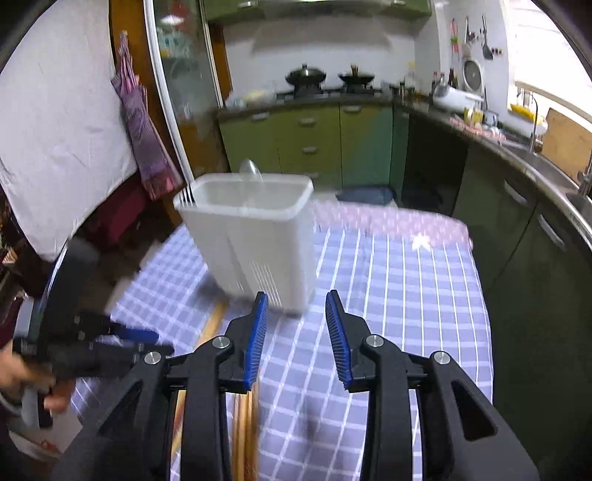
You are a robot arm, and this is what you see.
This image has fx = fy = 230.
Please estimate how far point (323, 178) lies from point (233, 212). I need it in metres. 1.684
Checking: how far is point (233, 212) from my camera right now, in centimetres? 18.9
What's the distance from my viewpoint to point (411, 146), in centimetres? 117.5
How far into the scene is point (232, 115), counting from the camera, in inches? 55.8
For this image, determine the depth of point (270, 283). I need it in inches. 9.8
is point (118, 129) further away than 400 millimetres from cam yes
